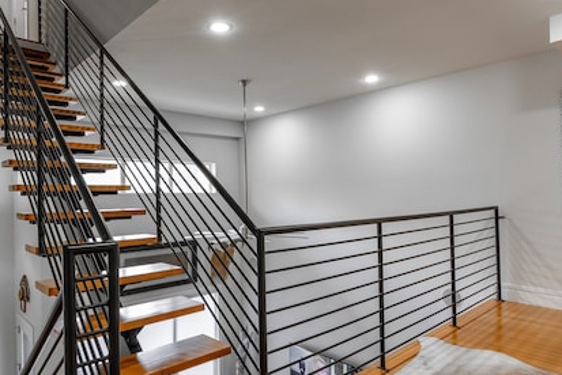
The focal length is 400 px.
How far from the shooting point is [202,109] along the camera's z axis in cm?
600

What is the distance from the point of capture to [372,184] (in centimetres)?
534

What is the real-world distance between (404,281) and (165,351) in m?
3.59

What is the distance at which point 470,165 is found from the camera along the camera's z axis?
446 cm

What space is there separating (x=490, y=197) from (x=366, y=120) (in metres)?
1.79

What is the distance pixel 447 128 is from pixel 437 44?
123cm

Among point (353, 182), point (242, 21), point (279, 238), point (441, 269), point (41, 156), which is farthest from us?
point (279, 238)

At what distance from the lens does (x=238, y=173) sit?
291 inches

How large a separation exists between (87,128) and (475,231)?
3907 mm

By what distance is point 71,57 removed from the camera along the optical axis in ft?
13.2

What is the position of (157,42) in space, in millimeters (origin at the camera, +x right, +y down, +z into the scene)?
(-1084, -1259, 3363)

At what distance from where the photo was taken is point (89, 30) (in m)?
3.43

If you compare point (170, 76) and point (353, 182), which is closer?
point (170, 76)

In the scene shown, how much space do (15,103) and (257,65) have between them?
7.40 ft

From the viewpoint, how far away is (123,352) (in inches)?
156

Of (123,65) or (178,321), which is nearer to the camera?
(123,65)

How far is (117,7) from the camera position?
3.06 metres

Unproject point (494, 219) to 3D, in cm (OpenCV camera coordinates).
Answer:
(215, 33, 422)

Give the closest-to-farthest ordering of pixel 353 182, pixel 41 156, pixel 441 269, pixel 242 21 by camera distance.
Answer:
pixel 41 156
pixel 242 21
pixel 441 269
pixel 353 182

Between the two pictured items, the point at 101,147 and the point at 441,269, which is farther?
the point at 441,269

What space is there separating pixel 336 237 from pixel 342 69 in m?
2.51

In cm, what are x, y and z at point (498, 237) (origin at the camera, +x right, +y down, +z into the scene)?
(221, 51, 424)

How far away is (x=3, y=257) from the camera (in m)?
5.74
